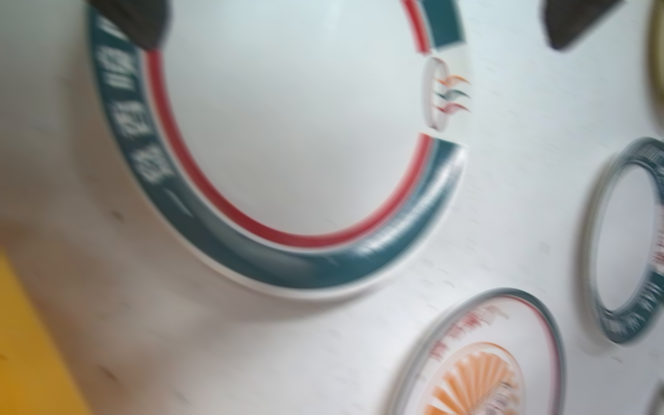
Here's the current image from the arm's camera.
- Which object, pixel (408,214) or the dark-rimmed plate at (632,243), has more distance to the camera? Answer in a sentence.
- The dark-rimmed plate at (632,243) is more distant.
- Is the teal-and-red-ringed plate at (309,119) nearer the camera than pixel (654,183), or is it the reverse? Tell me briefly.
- Going with the teal-and-red-ringed plate at (309,119).
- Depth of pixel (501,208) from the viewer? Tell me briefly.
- Depth: 26.5 centimeters.
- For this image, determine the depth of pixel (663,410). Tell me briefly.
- Looks like 42.0 centimeters.
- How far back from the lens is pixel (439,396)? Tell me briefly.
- Approximately 23.7 centimeters.
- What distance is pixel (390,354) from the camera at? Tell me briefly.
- Around 22.1 centimeters.
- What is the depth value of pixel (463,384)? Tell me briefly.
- Somewhere near 24.8 centimeters.
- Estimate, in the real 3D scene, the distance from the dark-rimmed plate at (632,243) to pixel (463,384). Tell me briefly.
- Around 24.9 centimeters, point to point.
